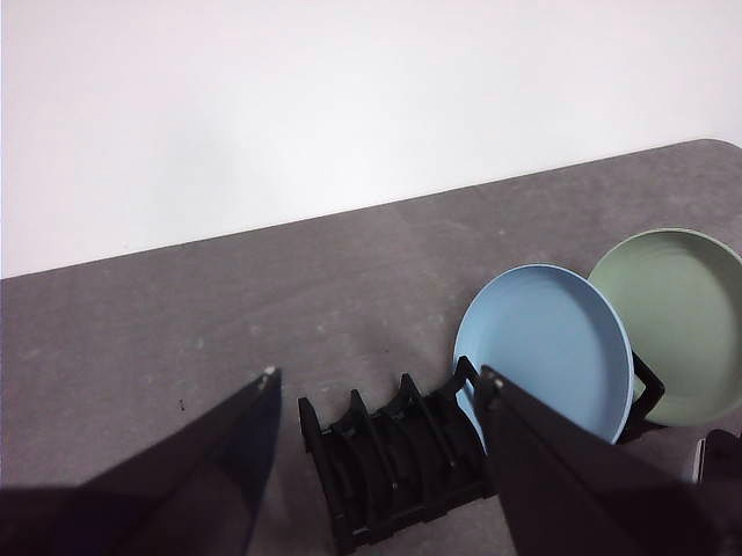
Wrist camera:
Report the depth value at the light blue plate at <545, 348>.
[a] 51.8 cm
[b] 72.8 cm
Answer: [a]
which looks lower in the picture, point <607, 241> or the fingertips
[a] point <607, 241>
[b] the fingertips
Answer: [b]
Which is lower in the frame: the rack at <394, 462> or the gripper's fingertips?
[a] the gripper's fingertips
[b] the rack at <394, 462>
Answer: [b]
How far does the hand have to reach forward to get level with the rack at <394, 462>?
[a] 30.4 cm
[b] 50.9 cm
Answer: [a]
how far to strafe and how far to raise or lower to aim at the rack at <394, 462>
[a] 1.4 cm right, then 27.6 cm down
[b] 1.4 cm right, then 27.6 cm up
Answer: [a]
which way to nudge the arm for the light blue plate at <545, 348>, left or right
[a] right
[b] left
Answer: [a]
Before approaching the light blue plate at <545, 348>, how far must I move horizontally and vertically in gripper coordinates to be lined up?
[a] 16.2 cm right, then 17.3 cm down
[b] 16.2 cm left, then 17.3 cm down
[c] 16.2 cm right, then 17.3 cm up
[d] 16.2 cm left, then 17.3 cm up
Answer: [a]
